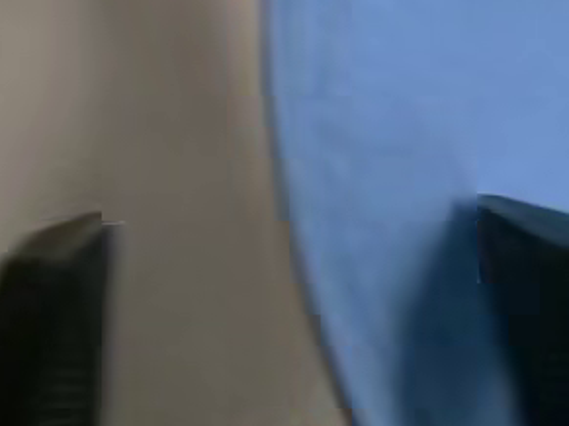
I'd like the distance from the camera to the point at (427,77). I'd estimate 11.6 centimetres.
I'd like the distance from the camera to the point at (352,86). I'd estimate 10.3 centimetres.
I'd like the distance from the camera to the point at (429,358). I'd estimate 9.4 centimetres.
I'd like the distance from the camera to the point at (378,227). I'd estimate 9.8 centimetres.
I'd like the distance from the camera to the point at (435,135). I'd estimate 11.2 centimetres.
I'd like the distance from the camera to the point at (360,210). I'd estimate 9.7 centimetres.
